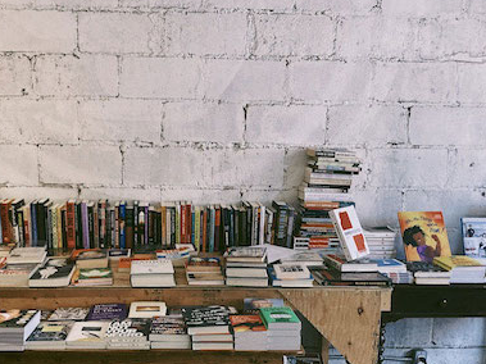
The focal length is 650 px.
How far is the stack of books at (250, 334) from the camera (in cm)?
241.8
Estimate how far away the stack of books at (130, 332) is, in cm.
239.8
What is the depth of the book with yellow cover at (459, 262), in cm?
312.1
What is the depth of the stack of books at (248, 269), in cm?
278.5
